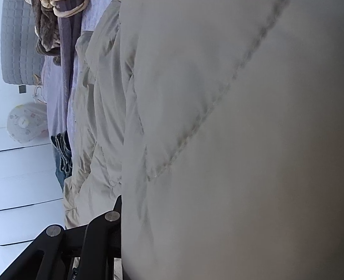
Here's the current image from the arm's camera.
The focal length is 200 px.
Figure out the depth difference between point [25, 159] and the closer point [220, 17]
Answer:
69.2 in
Which is the closer of the two, point [13, 114] or point [32, 7]?
Answer:
point [32, 7]
How far does point [16, 170] lie from the point of view of this shot?
Answer:
66.6 in
Between point [13, 114] and point [16, 170], what's the distance?
Answer:
25.1 in
Relative to point [72, 54], how far back does point [25, 54] sit?
Answer:
24.9 in
